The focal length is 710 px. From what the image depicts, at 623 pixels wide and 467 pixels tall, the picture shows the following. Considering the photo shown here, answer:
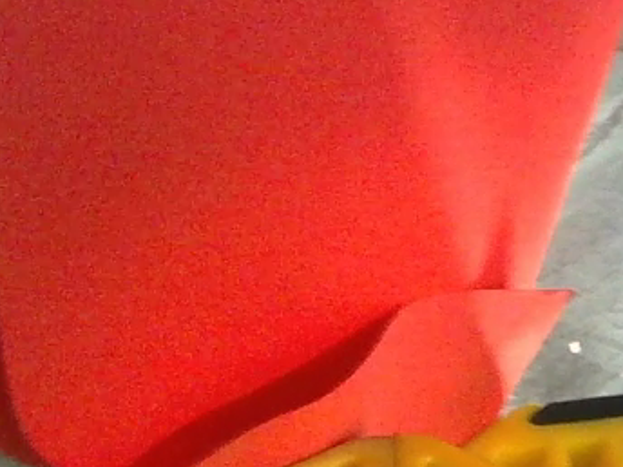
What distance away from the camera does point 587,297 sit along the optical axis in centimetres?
16.8

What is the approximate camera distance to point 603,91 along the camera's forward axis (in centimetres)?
12.8

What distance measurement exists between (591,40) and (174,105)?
73 mm

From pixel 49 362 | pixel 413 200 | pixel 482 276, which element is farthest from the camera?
pixel 482 276

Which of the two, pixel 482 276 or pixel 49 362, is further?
pixel 482 276

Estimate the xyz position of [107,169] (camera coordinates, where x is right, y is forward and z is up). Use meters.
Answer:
(-0.017, 0.062, 0.005)

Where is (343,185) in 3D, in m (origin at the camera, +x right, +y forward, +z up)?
(0.004, 0.083, 0.006)

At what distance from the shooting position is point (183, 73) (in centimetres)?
6.3

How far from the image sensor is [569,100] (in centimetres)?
11.0

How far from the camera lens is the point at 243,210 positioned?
2.91 inches

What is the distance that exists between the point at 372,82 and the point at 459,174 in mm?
24

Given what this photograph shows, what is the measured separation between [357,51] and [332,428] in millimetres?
46

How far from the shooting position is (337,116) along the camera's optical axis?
7.7 centimetres

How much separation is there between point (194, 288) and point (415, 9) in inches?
1.54

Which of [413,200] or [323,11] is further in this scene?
[413,200]

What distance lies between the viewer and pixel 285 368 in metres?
0.088

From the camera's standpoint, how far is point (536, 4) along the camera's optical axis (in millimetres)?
94

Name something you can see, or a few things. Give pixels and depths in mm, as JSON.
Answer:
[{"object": "paper", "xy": [297, 100], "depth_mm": 73}]
